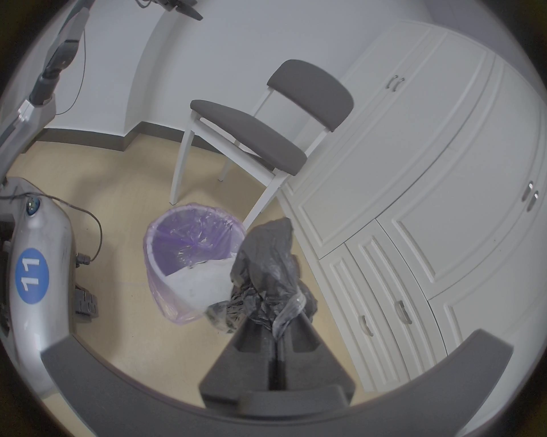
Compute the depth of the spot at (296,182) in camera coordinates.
Estimated at 97.4 cm.
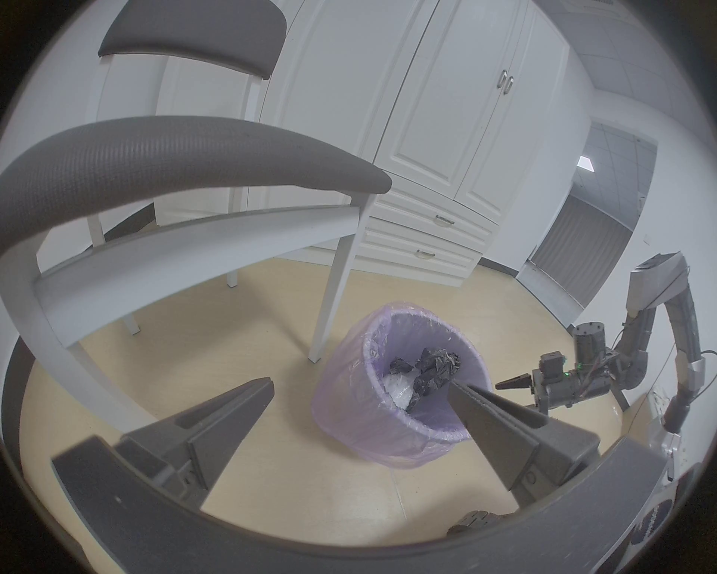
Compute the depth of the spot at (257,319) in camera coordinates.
Estimated at 51.1 cm.
